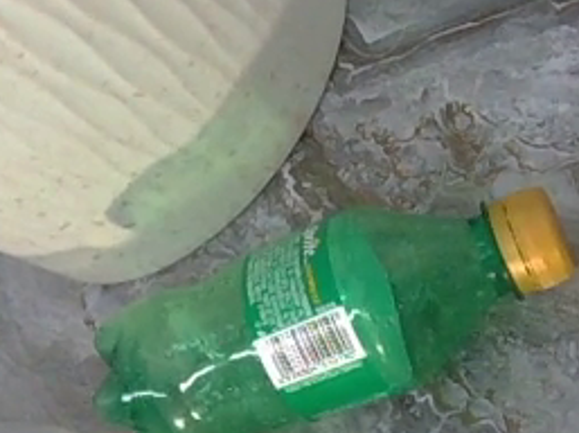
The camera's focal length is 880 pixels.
If you rescaled a life-size picture of the yellow-orange cap seen at x=530, y=233 to the real size of the green bottle seen at x=339, y=316, would it get smaller?
no
Is the yellow-orange cap seen at x=530, y=233 more likely than the green bottle seen at x=339, y=316 to fit entirely within the robot hand?
yes
If you trim the photo inward from its left edge, which gets cut off first, the yellow-orange cap seen at x=530, y=233 or the green bottle seen at x=339, y=316?
the green bottle
